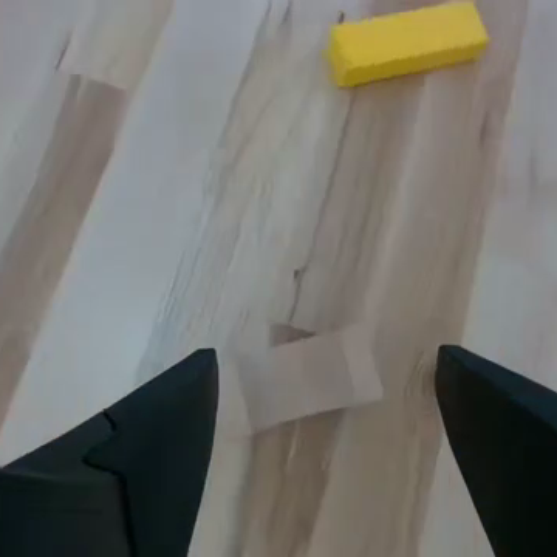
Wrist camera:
Q1. Compared to the yellow block at pixel (x=404, y=44), which way vertically is the wood block at pixel (x=314, y=376) in the image, down or up?
A1. Down.

Q2. Is the wood block at pixel (x=314, y=376) too wide for a 2 centimetres grip?
A2. Yes.

Q3. To bring the yellow block at pixel (x=404, y=44) to the wood block at pixel (x=314, y=376), should the robot move it toward the left or the right side of the image?
A3. Left.

